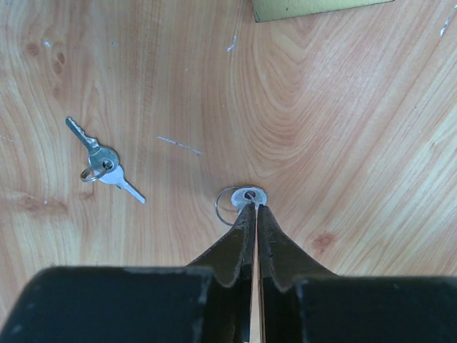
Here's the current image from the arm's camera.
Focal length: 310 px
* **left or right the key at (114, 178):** left
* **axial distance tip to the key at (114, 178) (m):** 0.022
